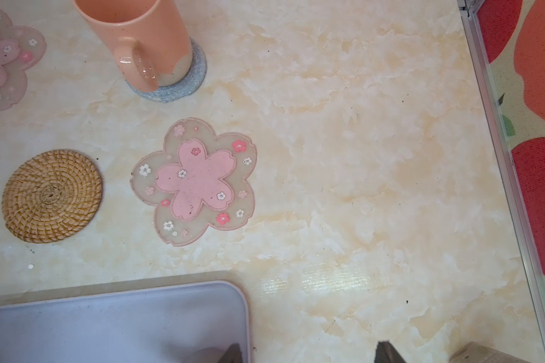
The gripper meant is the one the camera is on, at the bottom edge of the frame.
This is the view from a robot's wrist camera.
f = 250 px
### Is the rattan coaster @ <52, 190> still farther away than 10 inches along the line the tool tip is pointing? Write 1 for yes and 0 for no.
0

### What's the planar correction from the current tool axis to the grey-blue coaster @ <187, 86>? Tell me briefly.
It's 6.3 inches to the left and 3.1 inches up.

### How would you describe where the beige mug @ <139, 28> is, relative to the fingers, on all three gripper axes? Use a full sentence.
The arm brings its fingertips to the beige mug @ <139, 28> by translating the gripper 6.5 inches to the left, 5.1 inches up and 9.4 inches forward.

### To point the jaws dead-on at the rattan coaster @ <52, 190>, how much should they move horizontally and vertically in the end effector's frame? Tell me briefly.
It's 11.9 inches to the left and 0.9 inches down.

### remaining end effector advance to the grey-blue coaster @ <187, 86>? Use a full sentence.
Measured along the approach axis, the fingertips are short of the grey-blue coaster @ <187, 86> by 12.4 inches.

